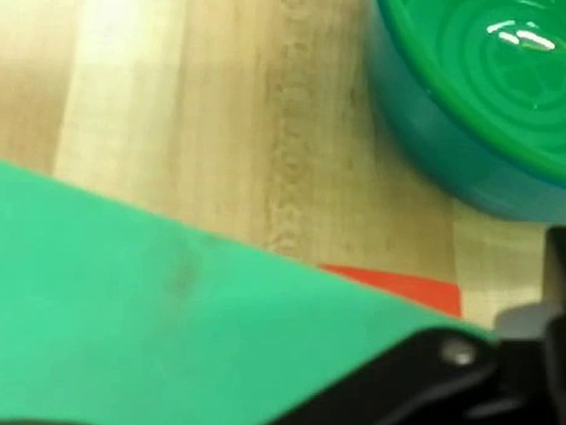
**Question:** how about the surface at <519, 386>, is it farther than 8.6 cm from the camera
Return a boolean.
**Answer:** True

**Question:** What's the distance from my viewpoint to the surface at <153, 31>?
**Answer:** 26.9 cm

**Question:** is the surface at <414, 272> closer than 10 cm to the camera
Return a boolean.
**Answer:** False

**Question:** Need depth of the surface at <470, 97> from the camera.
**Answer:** 26.2 cm

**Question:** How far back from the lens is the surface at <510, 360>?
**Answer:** 12.3 cm

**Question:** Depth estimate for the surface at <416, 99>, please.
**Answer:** 22.4 cm

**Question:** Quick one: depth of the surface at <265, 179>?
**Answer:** 25.7 cm

